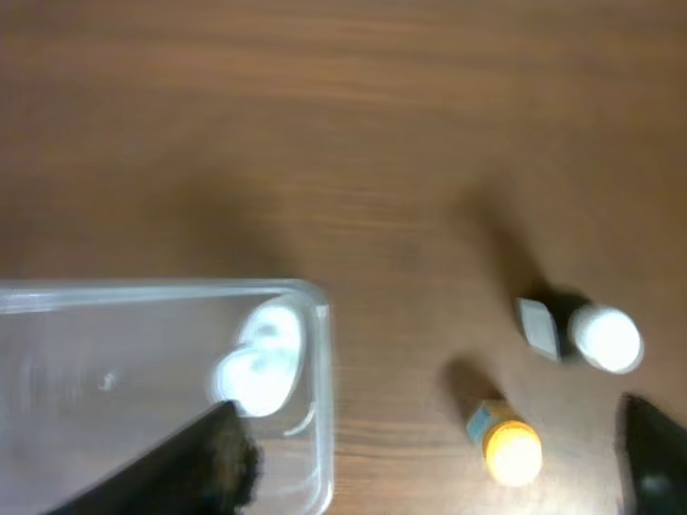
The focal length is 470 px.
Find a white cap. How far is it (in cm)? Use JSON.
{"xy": [604, 334], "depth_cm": 25.6}
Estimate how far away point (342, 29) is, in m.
0.355
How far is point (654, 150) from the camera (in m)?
0.382
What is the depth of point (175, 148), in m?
0.337
